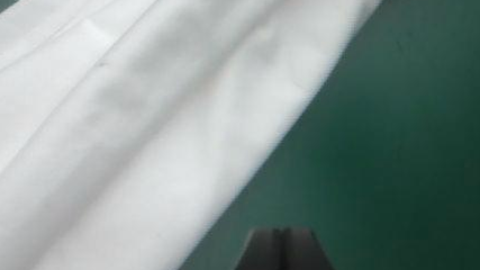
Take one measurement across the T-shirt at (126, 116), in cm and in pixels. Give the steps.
Real size ~ 14.1 cm
Edges: (1, 14), (230, 201)
Size in the image = sqrt((230 - 1)**2 + (201 - 14)**2) = 296 px
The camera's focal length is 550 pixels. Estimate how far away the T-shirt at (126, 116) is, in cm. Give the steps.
Distance = focal length * real size / size in the image = 550 * 14.1 / 296 = 26.2 cm
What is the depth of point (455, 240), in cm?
32.2
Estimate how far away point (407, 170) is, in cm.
32.5
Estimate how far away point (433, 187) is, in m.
0.328
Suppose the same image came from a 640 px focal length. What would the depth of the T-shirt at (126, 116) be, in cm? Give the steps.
Distance = focal length * real size / size in the image = 640 * 14.1 / 296 = 30.5 cm
